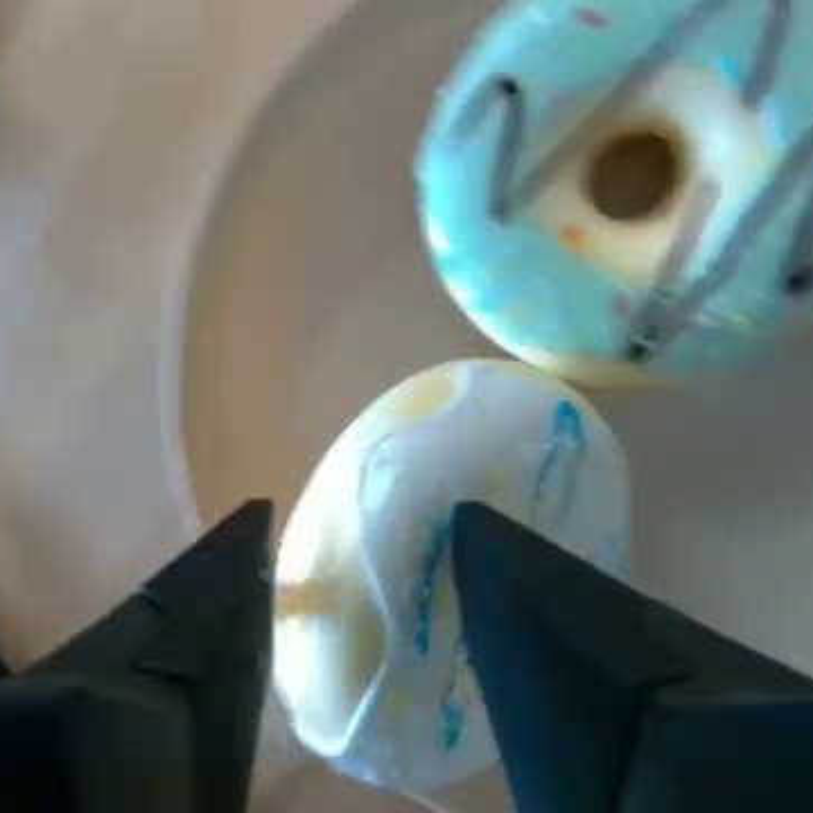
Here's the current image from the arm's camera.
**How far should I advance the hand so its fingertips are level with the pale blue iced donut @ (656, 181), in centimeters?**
5.3

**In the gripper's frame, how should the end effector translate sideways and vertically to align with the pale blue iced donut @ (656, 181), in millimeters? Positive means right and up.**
[+57, +49]

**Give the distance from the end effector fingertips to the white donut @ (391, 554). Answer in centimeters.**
0.3

